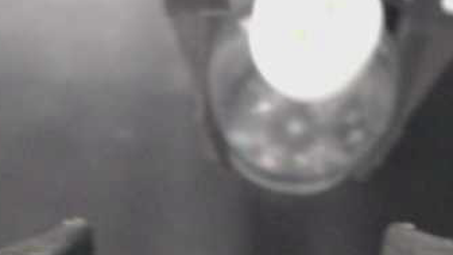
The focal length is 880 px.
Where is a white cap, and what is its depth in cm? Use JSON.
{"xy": [314, 23], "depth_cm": 22.9}
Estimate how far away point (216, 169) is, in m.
0.421
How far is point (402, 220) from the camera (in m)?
0.416
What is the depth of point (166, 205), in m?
0.422
